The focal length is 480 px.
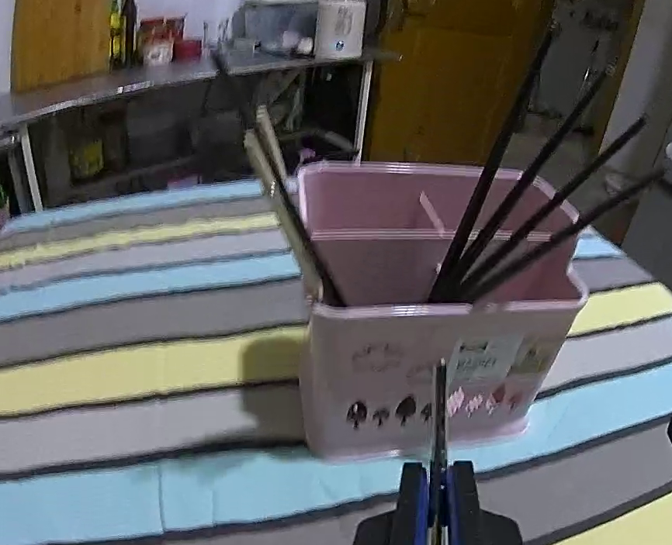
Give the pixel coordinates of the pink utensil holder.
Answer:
(426, 379)

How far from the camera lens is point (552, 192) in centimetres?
26.6

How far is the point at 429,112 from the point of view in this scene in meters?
1.76

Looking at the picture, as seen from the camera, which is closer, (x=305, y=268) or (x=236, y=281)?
(x=305, y=268)

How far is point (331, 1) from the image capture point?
1.23m

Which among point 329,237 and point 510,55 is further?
point 510,55

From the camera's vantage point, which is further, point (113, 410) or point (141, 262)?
point (141, 262)

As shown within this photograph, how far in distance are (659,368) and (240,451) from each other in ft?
1.09

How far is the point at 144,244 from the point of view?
17.93 inches

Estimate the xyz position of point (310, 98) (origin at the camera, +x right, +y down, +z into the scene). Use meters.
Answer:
(-0.121, -0.667, 1.756)

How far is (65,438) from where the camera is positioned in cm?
26.3

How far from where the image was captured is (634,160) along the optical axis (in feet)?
8.47

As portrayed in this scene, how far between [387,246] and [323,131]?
60.37 inches

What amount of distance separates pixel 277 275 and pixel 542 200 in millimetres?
224

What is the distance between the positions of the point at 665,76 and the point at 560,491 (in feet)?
9.84

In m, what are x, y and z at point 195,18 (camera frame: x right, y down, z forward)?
(-0.506, -0.860, 1.400)

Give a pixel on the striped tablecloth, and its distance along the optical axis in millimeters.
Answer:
(92, 379), 305 millimeters

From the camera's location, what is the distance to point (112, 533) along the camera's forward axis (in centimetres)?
21.6

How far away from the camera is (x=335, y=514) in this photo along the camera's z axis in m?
0.23
